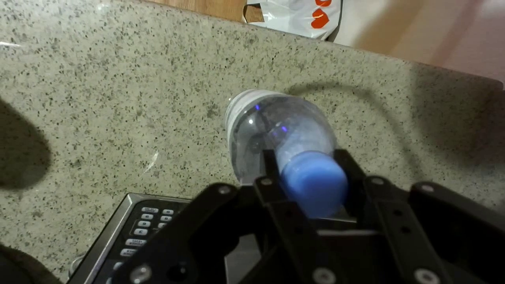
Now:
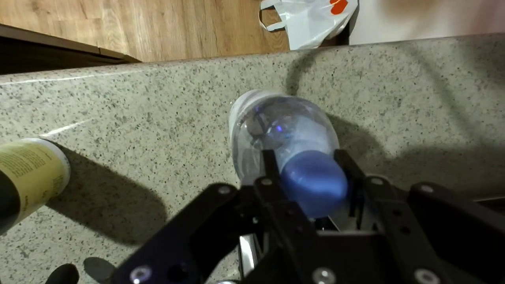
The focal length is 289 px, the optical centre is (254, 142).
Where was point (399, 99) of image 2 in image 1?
[335, 105]
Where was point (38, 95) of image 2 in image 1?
out of view
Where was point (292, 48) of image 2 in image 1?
hidden
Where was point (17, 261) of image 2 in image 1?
out of view
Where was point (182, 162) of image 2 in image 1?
[84, 107]
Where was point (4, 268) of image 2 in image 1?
out of view
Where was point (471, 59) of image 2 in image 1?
[412, 84]
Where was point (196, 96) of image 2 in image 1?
[117, 36]
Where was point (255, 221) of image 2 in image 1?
on the gripper
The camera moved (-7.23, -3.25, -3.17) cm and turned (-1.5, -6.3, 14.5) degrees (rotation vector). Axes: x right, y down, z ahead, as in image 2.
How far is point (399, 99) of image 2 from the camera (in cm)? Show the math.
Match in image 1: (335, 105)
Lens distortion: small
Corrected for the turn = (335, 105) rotated by (1.5, 6.3, -14.5) degrees = (357, 72)
Shift in x = 357 - 399 = -42 px
Pixels from centre = 357 - 254 = 103 px
Depth = (focal length * move right - pixels from centre * move ahead) / shift = (289 * (-7.23) - 103 * (-3.17)) / (-42) = (-2089.47 - (-326.51)) / (-42) = -1762.96 / (-42) = 42.0 cm
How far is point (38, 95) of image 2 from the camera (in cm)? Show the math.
Match in image 1: out of view, so can't triangulate
Estimated depth ≈ 36.1 cm
